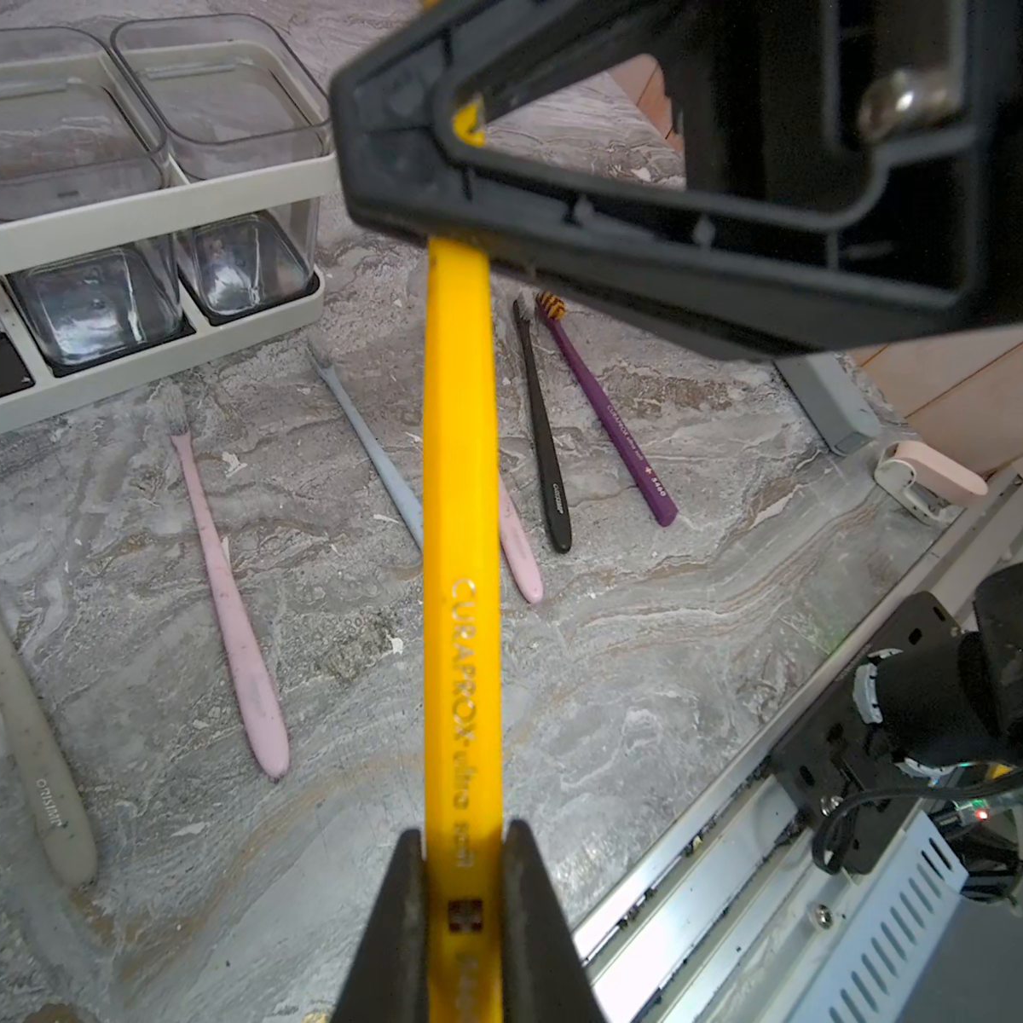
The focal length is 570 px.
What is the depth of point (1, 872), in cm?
20.8
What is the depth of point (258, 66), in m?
0.271
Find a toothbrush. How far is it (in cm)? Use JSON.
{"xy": [253, 684], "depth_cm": 25.1}
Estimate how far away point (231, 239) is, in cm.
30.5
